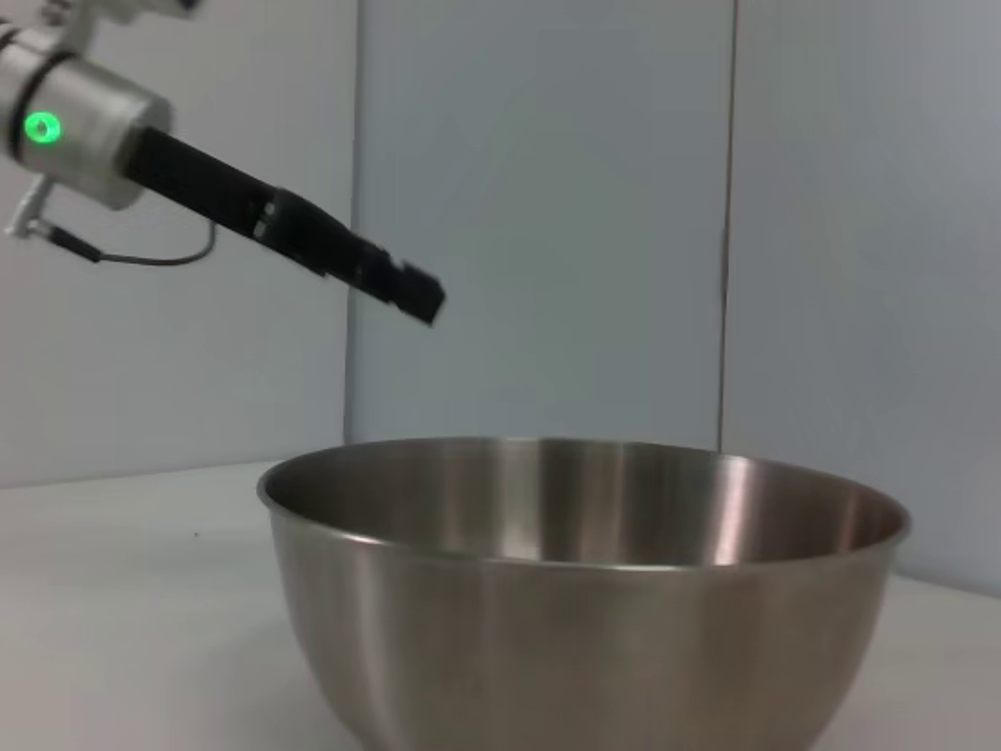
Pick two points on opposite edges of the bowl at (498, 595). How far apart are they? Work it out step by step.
Actual size ≈ 17.2 cm
Opposite edges: (286, 594), (882, 594)
Size in the image = 882 - 286 = 596 px
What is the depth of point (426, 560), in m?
0.29
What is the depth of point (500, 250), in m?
0.85
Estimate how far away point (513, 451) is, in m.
0.47
